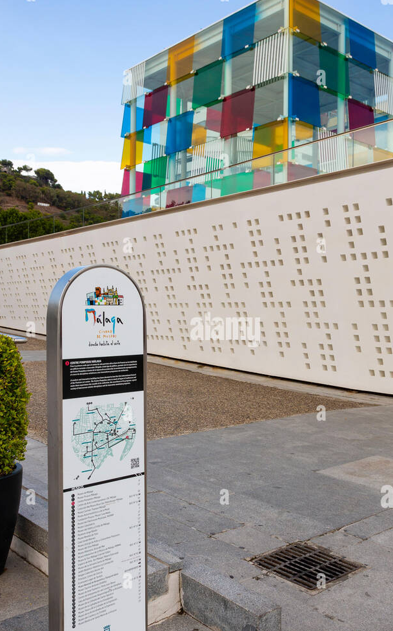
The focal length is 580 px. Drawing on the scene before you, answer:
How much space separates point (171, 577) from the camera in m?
3.17

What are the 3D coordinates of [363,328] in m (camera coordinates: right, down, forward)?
(3.33, 0.27, 11.42)

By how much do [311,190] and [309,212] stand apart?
0.46m

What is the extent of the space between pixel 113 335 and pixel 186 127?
21337 millimetres

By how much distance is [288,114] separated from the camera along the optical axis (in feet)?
60.5

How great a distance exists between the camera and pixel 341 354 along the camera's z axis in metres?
12.0

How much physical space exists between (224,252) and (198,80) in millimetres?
10724

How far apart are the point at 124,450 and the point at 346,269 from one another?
9.68 meters

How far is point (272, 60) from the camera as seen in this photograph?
63.2 feet

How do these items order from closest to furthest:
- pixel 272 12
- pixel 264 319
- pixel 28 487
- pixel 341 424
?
pixel 28 487 → pixel 341 424 → pixel 264 319 → pixel 272 12

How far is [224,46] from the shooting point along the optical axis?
21206 millimetres

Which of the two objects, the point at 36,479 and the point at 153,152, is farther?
the point at 153,152

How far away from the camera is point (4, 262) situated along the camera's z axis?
2505 centimetres

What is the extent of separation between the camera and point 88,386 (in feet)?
8.17

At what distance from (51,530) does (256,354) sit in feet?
38.5

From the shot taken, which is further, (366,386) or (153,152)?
(153,152)

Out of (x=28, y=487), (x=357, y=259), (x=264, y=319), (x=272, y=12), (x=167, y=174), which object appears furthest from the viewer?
(x=167, y=174)

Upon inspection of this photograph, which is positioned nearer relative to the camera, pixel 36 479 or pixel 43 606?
pixel 43 606

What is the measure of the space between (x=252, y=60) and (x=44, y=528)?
1937cm

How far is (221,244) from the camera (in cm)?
1455

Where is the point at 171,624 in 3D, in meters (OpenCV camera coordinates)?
(-0.14, 1.70, 3.09)

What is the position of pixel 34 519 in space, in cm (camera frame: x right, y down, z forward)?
(-111, 139, 392)

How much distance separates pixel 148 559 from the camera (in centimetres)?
326
